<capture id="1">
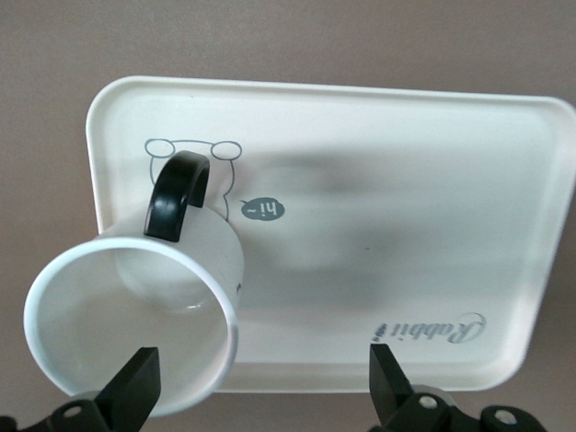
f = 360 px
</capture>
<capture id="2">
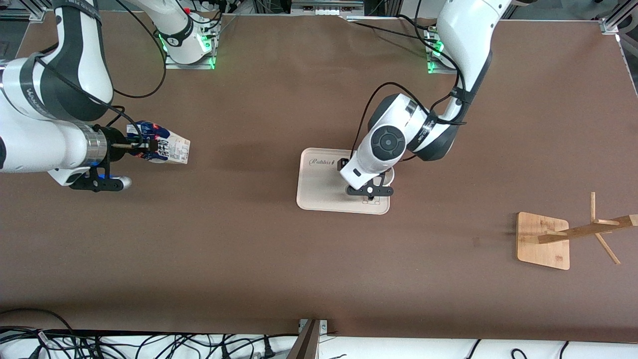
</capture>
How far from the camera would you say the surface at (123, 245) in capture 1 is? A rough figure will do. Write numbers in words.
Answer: Fifteen centimetres.
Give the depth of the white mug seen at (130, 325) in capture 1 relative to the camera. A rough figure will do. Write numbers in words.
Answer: Twenty-two centimetres.
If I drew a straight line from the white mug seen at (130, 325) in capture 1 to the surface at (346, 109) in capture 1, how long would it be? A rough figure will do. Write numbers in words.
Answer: Nineteen centimetres.
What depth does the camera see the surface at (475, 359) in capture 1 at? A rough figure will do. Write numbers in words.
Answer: Twenty-eight centimetres.
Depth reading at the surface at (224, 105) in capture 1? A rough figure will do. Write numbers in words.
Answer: Twenty-one centimetres.
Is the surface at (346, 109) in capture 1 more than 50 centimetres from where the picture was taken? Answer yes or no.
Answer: No.
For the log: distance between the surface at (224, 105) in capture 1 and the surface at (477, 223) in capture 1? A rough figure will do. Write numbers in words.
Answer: Nineteen centimetres.
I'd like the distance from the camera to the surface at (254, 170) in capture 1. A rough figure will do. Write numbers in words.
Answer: Twenty-three centimetres.
